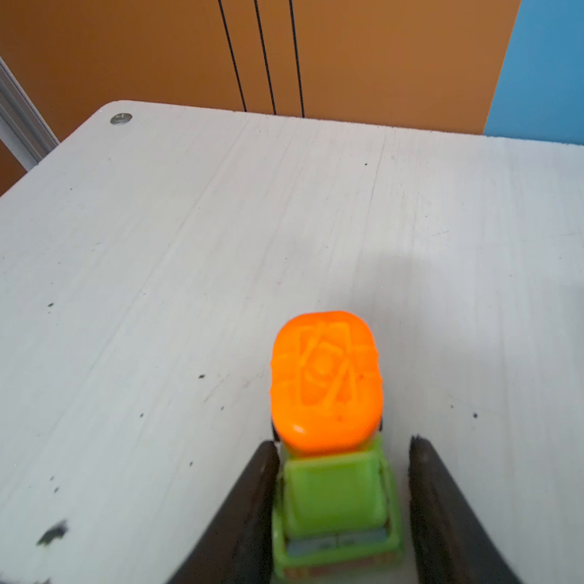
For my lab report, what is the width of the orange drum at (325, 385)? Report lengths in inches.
0.9 inches
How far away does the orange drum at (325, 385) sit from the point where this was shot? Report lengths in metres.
0.077 metres
